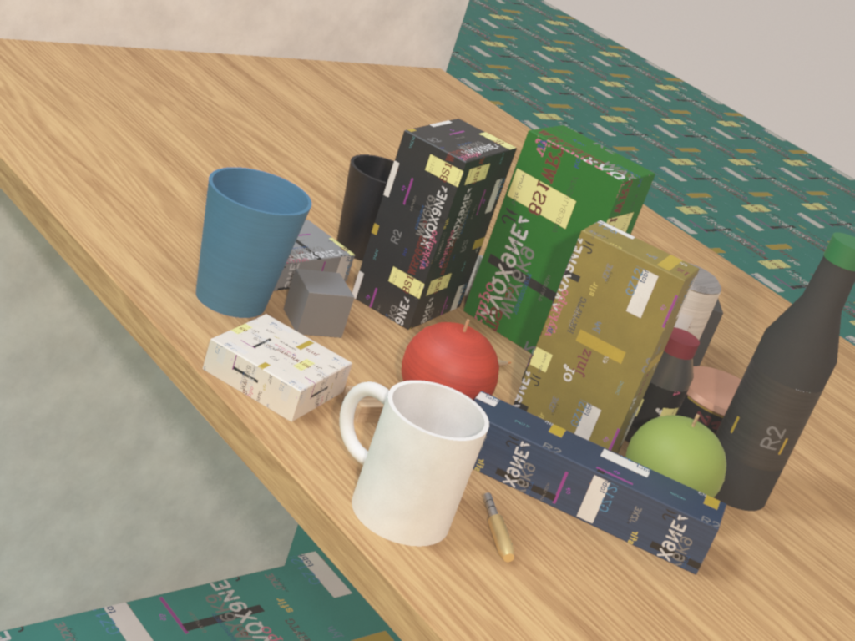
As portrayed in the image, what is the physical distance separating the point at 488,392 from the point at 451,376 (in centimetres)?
3.9

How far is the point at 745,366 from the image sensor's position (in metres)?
1.361

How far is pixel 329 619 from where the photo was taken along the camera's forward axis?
89.64 inches

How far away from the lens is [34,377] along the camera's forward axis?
1.813 metres

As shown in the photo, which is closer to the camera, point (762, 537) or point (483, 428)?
point (483, 428)

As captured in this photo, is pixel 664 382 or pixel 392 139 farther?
pixel 392 139

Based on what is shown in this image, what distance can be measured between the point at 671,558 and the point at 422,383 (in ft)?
0.757

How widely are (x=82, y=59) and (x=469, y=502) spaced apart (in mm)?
817

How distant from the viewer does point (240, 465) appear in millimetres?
2158

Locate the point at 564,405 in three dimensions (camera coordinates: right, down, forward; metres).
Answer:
(0.108, 0.067, 1.089)

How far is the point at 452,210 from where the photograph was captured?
3.796 feet

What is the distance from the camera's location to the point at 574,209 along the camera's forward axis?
1182 mm

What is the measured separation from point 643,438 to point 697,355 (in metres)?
0.265

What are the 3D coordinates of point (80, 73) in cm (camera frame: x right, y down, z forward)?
(-38.1, -27.2, 151.0)

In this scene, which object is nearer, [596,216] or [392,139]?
[596,216]

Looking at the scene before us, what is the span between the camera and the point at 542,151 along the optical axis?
1.190 m

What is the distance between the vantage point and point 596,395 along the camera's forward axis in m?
1.073
